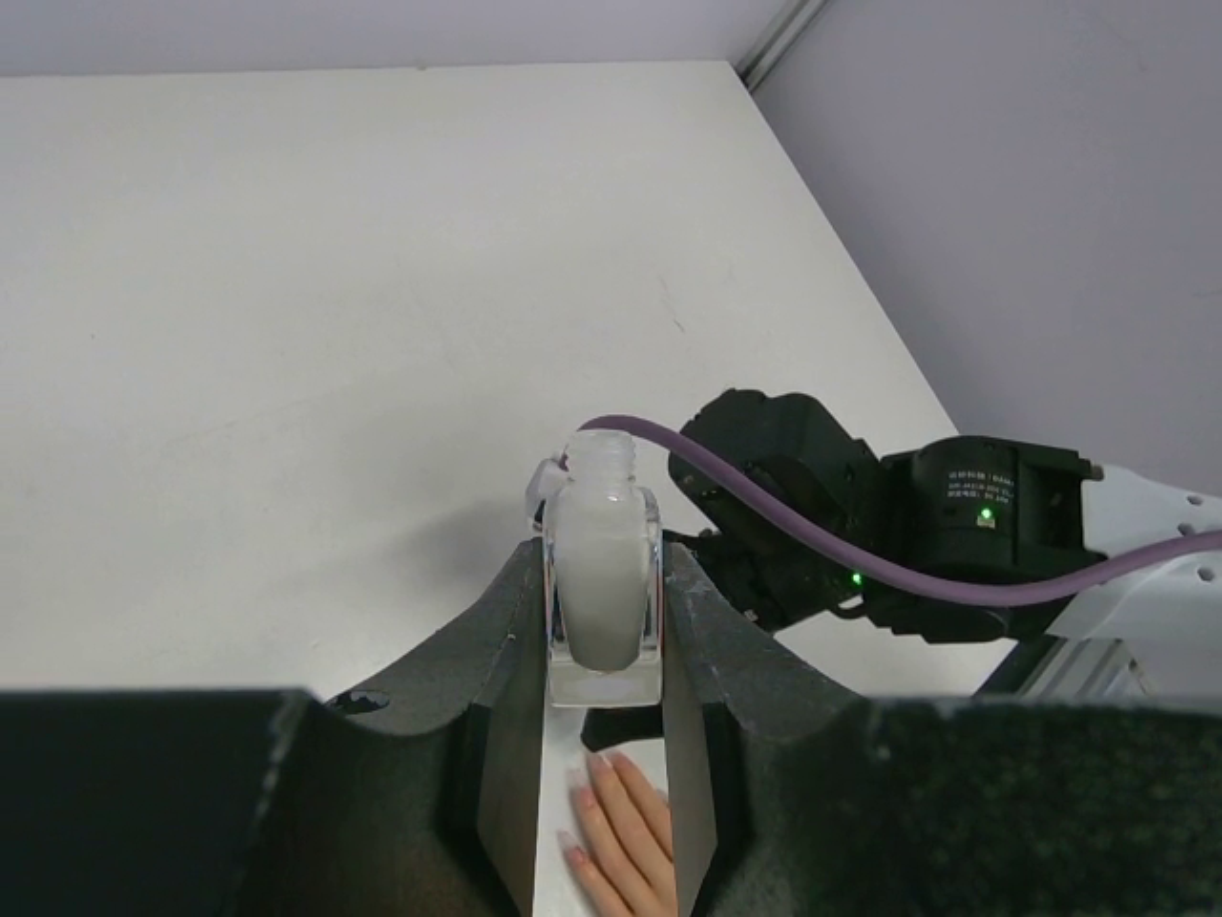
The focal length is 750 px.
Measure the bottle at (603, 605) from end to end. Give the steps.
Physical size ≈ 5.0 cm
Endpoints: (598, 430), (606, 705)
Apparent size = √((606 − 598)² + (705 − 430)²) = 275 px
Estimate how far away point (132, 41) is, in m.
0.467
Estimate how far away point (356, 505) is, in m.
0.458
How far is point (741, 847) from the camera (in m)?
0.061
